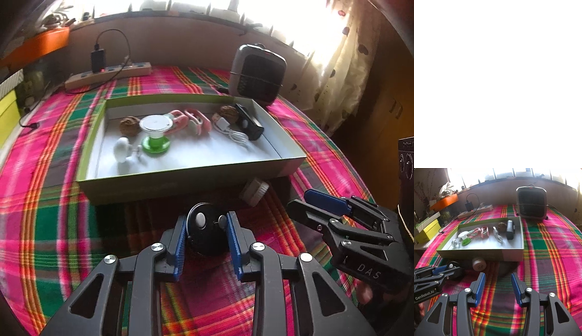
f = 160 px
i need the depth for the box at (181, 178)
Judging by eye, the box at (181, 178) is 12.5 centimetres from the camera.
What distance is there between pixel (233, 181) and pixel (152, 129)?
The segment joining pixel (233, 181) and pixel (152, 129) has a length of 9.5 centimetres.
Tell me: pixel (118, 83) or the black round gadget at (205, 234), which is nearer the camera?
Of pixel (118, 83) and the black round gadget at (205, 234), nearest the camera position is the black round gadget at (205, 234).
what depth is pixel (330, 241) at
Judging by eye, pixel (330, 241) is 8.5 centimetres from the camera.
Can you tell how far pixel (205, 98) is from the camera?
In this image, the depth of pixel (205, 98) is roughly 22.5 centimetres.
What's the z-distance of pixel (233, 181) from the camera?
Pixel (233, 181) has a depth from the camera of 15.5 centimetres.
Seen from the camera, which is farther off, pixel (245, 298) or pixel (152, 129)?
Of pixel (245, 298) and pixel (152, 129), the more remote from the camera is pixel (152, 129).
Where along the depth axis is pixel (102, 111), counting from the camera?
The camera sees pixel (102, 111) at a depth of 16.0 centimetres.
